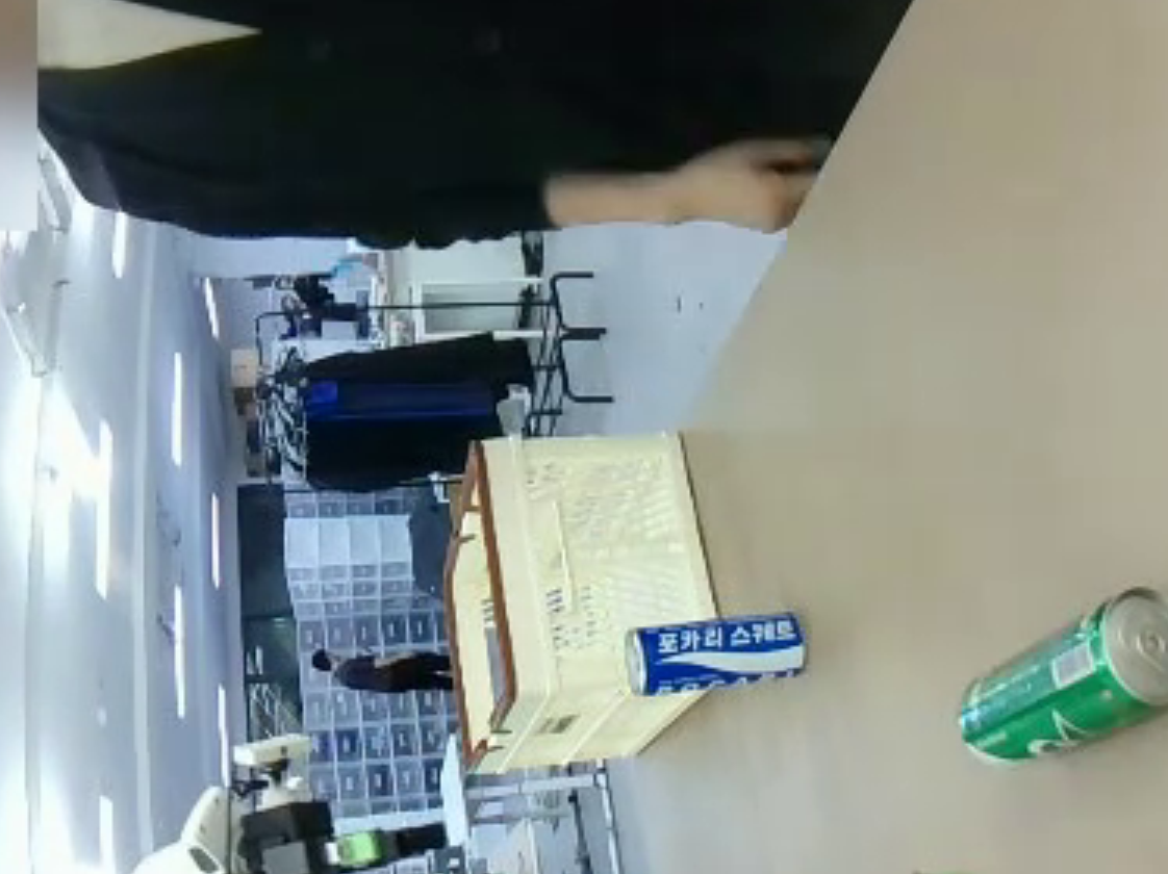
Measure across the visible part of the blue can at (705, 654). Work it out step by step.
Actual size ≈ 13.3 cm
Opposite edges: (632, 664), (802, 642)
Size in pixels = sqrt((802 - 632)^2 + (664 - 642)^2) = 171 px
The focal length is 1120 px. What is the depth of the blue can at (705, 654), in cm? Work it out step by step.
Distance = focal length * actual size / size in pixels = 1120 * 13.3 / 171 = 87.1 cm
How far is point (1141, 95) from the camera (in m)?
0.44
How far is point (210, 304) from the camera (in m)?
6.12
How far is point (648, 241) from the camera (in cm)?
420.1
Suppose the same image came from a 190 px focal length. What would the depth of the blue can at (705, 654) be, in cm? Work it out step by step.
Distance = focal length * actual size / size in pixels = 190 * 13.3 / 171 = 14.8 cm
